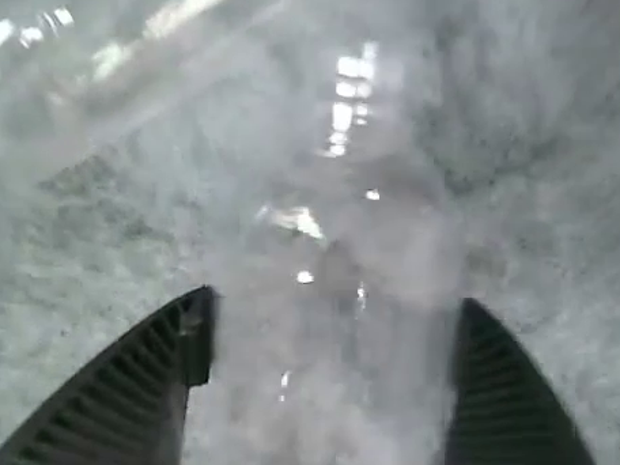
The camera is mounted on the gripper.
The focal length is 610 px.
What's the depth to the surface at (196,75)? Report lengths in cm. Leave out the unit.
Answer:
11.8
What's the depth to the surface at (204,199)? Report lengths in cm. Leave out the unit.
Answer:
12.9
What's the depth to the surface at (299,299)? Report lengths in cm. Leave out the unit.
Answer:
12.4
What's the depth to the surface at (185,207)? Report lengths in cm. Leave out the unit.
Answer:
13.0
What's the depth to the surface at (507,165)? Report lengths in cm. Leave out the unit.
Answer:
12.7
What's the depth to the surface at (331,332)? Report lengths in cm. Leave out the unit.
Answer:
12.8
